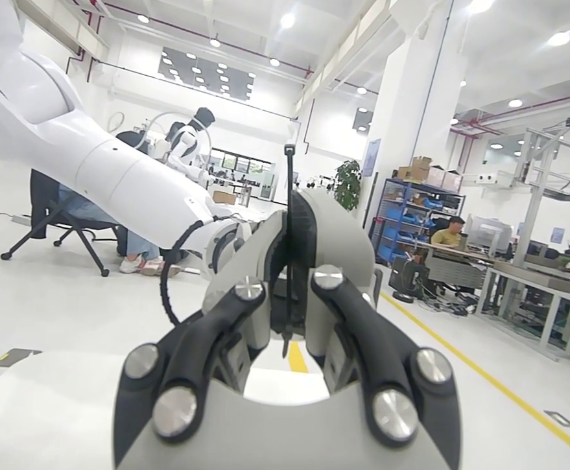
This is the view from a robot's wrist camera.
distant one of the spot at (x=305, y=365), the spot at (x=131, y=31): spot at (x=131, y=31)
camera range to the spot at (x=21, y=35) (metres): 0.31
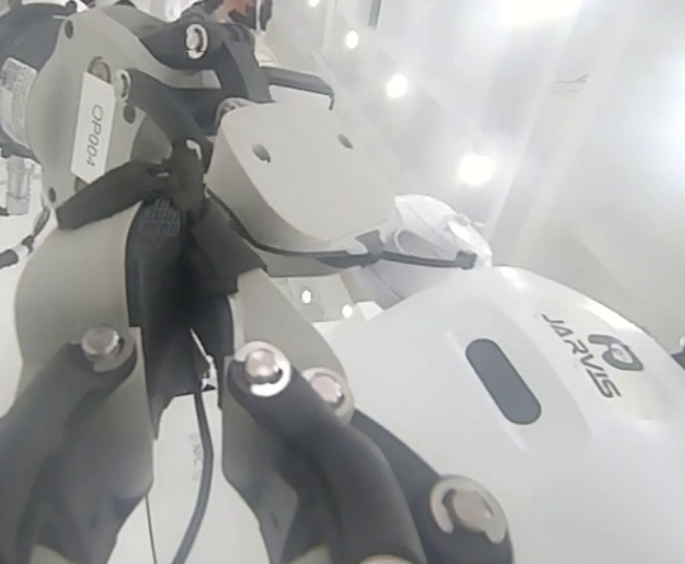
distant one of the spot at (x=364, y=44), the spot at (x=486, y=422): spot at (x=364, y=44)
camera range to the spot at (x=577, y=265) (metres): 4.87
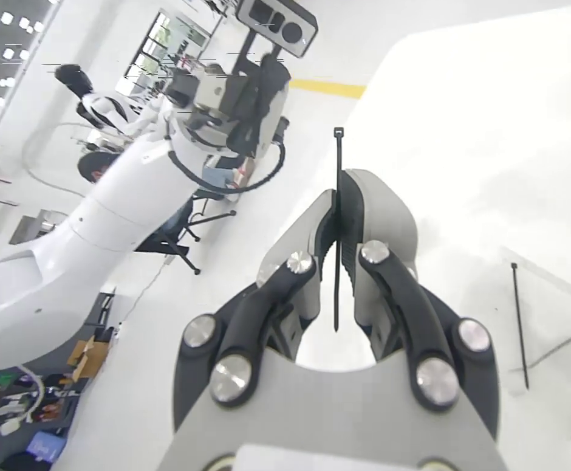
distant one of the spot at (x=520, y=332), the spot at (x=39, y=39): spot at (x=39, y=39)
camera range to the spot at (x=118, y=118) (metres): 2.48
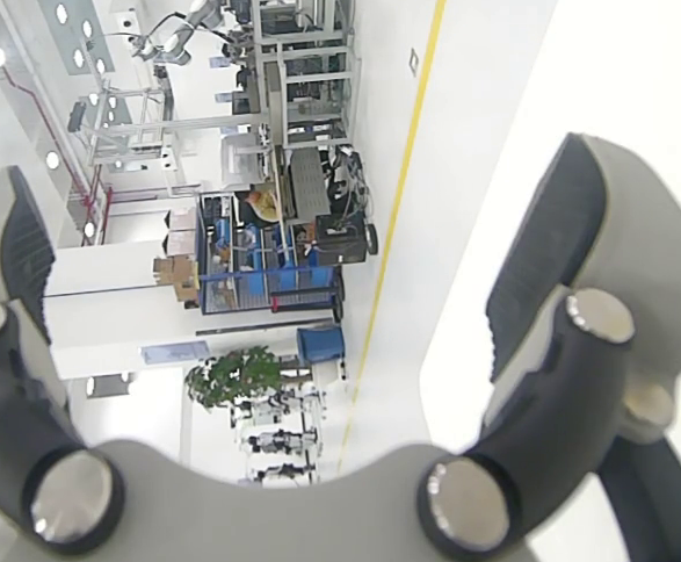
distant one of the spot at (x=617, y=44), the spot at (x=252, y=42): spot at (x=252, y=42)
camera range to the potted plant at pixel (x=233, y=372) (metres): 6.38
